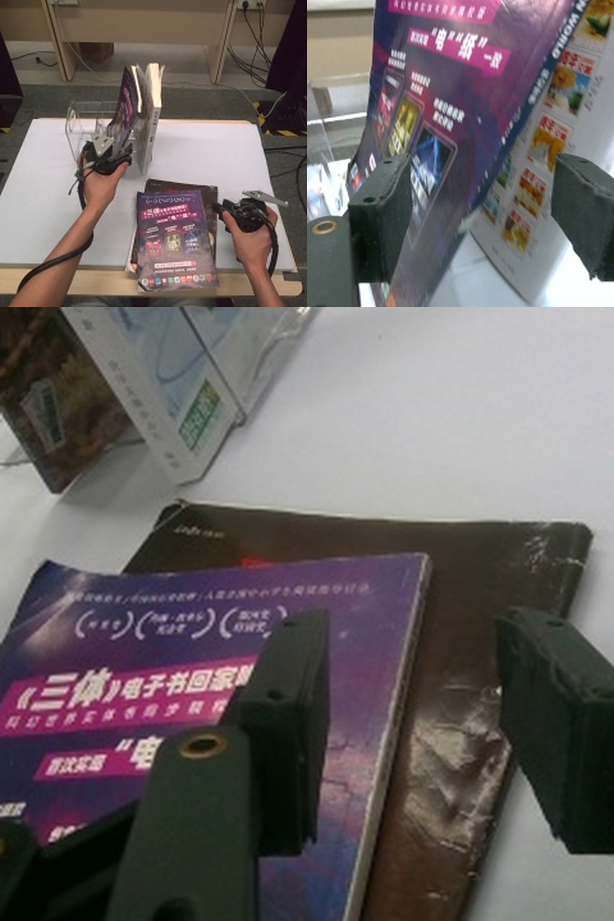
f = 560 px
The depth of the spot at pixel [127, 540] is 307 mm.
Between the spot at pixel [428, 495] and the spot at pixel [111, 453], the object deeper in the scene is the spot at pixel [111, 453].
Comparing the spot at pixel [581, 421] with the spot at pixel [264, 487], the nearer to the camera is the spot at pixel [581, 421].
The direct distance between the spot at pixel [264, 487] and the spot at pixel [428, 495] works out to 91 mm.
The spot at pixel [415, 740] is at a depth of 161 mm.
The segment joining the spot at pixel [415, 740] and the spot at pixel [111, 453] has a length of 306 mm.
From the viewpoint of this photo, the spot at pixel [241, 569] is 228 mm away.
